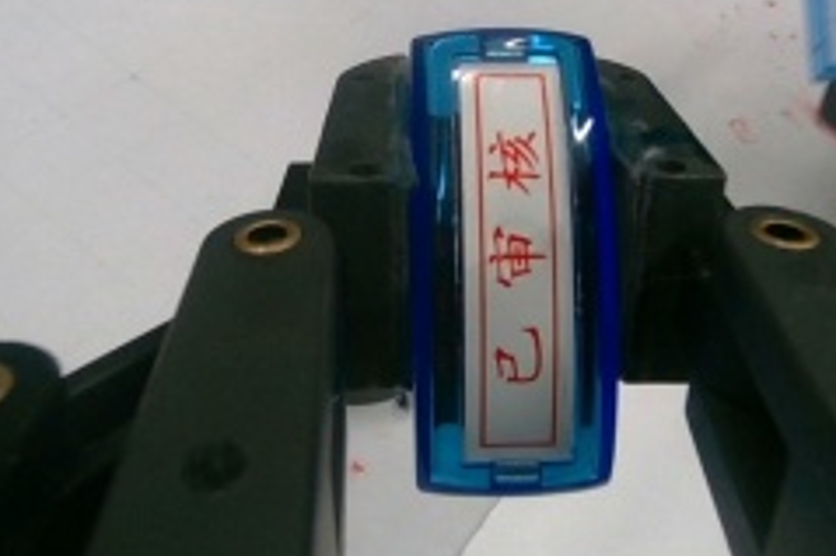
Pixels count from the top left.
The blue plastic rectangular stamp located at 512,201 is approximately 2.3 centimeters in width.
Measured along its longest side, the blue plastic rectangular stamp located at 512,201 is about 5.7 centimeters.
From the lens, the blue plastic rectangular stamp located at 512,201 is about 8.9 centimeters away.
